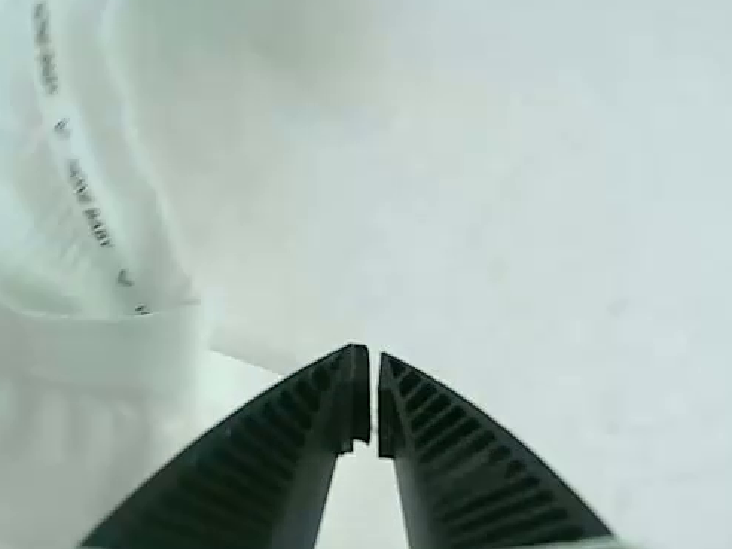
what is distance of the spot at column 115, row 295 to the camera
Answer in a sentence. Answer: That's 8.3 inches.
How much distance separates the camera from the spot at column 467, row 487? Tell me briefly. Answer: Maybe 3.7 inches.
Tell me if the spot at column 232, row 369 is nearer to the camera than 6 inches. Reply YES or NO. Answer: NO
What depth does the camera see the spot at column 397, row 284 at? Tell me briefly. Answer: 8.3 inches, roughly.
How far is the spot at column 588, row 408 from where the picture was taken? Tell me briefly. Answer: Roughly 8.4 inches from the viewpoint.
